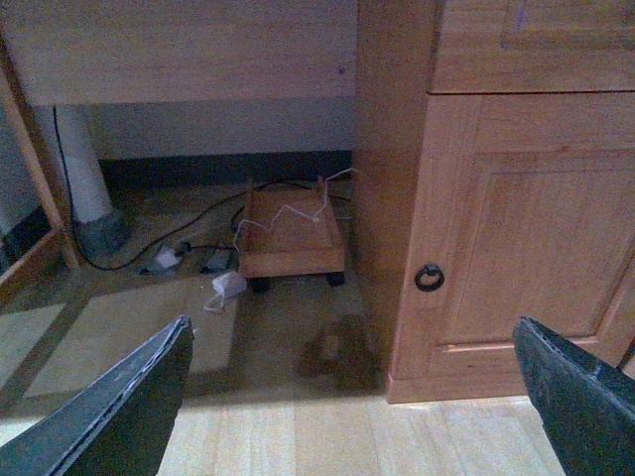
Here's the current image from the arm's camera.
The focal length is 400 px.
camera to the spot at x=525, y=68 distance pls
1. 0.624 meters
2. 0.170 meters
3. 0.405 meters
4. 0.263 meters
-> 3.
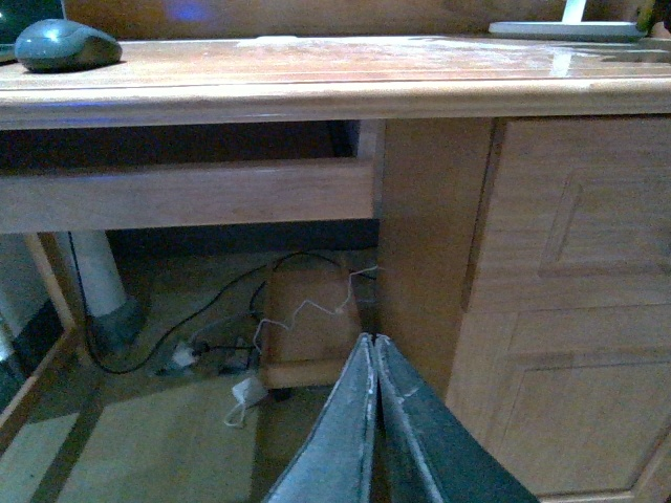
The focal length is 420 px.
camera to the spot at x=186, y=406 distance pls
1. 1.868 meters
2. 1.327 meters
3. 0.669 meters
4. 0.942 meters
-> 4.
